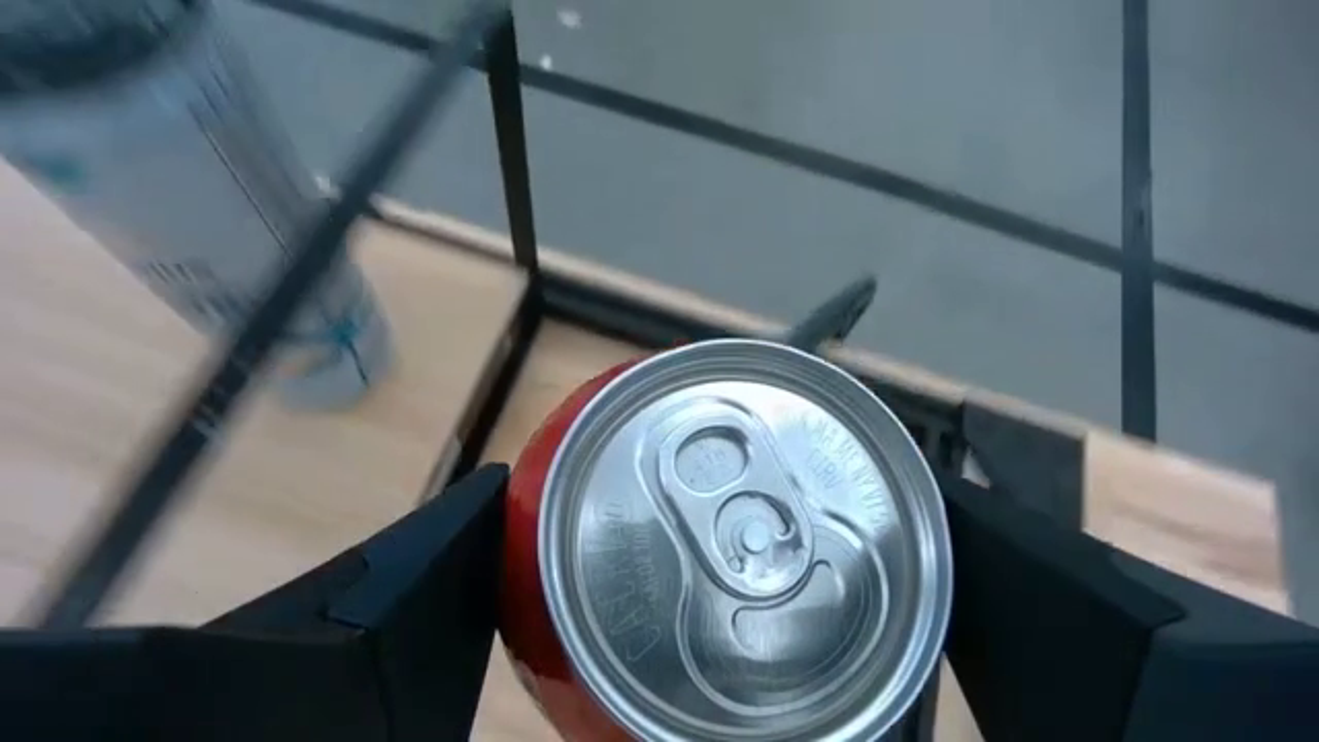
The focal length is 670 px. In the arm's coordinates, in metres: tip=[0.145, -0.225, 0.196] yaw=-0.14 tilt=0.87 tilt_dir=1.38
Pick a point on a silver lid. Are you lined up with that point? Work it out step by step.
Silver lid: pixel (749, 557)
Where the gripper would land if lowered vertically: (721, 487)
Gap right in the image ≈ -0.001 m
Gap up in the image ≈ -0.016 m
Image right, in the arm's axes = (cos(yaw), sin(yaw)) = (cos(-0.14), sin(-0.14)) = (0.990, -0.140)
Image up, in the arm's axes = (-sin(yaw), cos(yaw)) = (0.140, 0.990)
Move = gap right × image right + gap up × image up = -0.001 × (0.990, -0.140) + (-0.016) × (0.140, 0.990) = (-0.003, -0.016) m
Goal = tip + move = (0.145, -0.225) + (-0.003, -0.016) = (0.142, -0.241) m
Distance to move = √((-0.003)² + (-0.016)²) = 0.016 m
Lined up (within 0.02 m)? 0.016 < 0.02, so yes
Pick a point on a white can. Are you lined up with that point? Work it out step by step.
White can: pixel (153, 147)
Where the gripper would land if lowered vertically: (721, 487)
Gap right in the image ≈ -0.122 m
Gap up in the image ≈ 0.077 m
Image right, in the arm's axes = (cos(yaw), sin(yaw)) = (cos(-0.14), sin(-0.14)) = (0.990, -0.140)
Image up, in the arm's axes = (-sin(yaw), cos(yaw)) = (0.140, 0.990)
Move = gap right × image right + gap up × image up = -0.122 × (0.990, -0.140) + 0.077 × (0.140, 0.990) = (-0.110, 0.093) m
Goal = tip + move = (0.145, -0.225) + (-0.110, 0.093) = (0.035, -0.132) m
Distance to move = √((-0.110)² + 0.093²) = 0.144 m
Lined up (within 0.02 m)? 0.144 ≥ 0.02, so no
